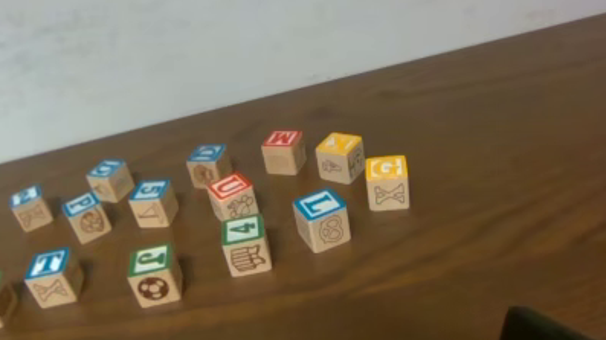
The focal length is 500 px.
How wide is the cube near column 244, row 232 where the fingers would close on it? Around 3 centimetres across.
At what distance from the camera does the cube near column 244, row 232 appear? That's 35 centimetres.
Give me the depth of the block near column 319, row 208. 35 centimetres, roughly.
